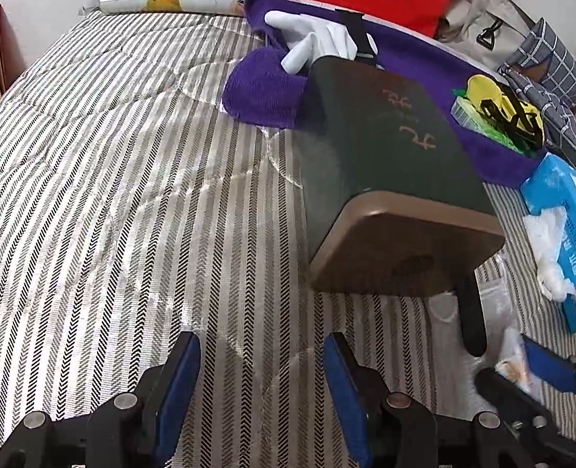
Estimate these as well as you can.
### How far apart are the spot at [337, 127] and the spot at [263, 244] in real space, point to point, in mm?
67

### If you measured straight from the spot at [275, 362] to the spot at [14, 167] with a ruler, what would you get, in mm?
206

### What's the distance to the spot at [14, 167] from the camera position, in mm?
152

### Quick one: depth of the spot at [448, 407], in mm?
134

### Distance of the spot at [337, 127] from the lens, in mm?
131

